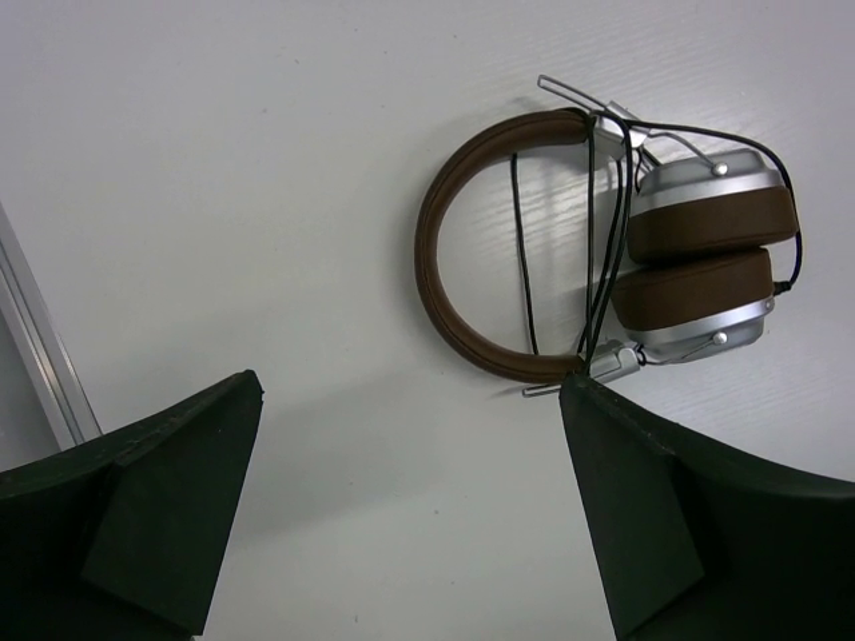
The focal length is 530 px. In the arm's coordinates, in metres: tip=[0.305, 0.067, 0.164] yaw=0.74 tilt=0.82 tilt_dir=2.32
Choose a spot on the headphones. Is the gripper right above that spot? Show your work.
Headphones: at (699, 219)
Spot straight below the gripper: (423, 339)
Error right in the picture ~ 0.130 m
Error up in the picture ~ 0.059 m
Picture right, in the arm's axes = (cos(yaw), sin(yaw)) = (cos(0.74), sin(0.74)) = (0.738, 0.674)
Picture up, in the arm's axes = (-sin(yaw), cos(yaw)) = (-0.674, 0.738)
Move = error right * picture right + error up * picture up = 0.130 * (0.738, 0.674) + 0.059 * (-0.674, 0.738) = (0.056, 0.131) m
Goal = tip + move = (0.305, 0.067) + (0.056, 0.131) = (0.361, 0.198) m
Distance to move = sqrt(0.056**2 + 0.131**2) = 0.142 m
Lined up (within 0.02 m)? 0.142 >= 0.02, so no
